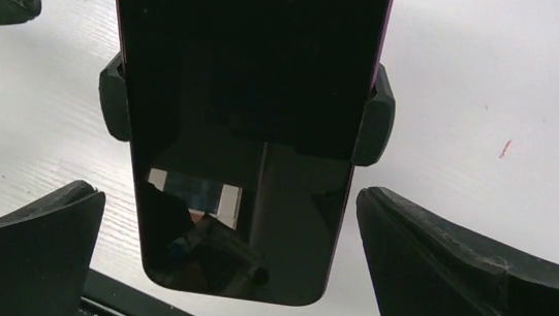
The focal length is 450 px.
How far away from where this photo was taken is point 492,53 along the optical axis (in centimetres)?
35.5

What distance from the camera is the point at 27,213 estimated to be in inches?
4.18

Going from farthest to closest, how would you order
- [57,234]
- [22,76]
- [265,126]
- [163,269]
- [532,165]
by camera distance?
[532,165] → [22,76] → [163,269] → [265,126] → [57,234]

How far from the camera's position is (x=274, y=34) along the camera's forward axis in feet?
0.377

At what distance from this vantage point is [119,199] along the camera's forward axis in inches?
13.33

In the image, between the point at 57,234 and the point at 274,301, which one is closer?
the point at 57,234

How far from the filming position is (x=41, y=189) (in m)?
0.335

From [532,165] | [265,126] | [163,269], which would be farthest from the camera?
[532,165]

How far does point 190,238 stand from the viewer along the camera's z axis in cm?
15.7

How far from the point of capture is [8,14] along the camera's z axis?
0.141 metres

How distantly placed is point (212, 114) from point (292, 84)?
2.5 centimetres

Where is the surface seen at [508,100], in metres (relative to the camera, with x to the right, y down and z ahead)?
(0.174, -0.044, 0.356)

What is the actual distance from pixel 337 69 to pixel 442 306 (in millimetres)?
61

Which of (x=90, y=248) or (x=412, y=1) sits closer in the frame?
(x=90, y=248)

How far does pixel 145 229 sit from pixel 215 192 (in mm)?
32

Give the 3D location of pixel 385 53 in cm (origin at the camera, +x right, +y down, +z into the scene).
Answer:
(8.1, -8.1, 35.0)

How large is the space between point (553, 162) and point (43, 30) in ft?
1.341

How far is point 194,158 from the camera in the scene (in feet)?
0.452

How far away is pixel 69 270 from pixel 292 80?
80 millimetres

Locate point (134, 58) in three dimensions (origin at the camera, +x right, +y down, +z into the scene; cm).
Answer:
(-4.1, -2.8, 12.0)

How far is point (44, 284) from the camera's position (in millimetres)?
103

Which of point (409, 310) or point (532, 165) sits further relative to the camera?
point (532, 165)

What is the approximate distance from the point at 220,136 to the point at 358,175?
0.232 m
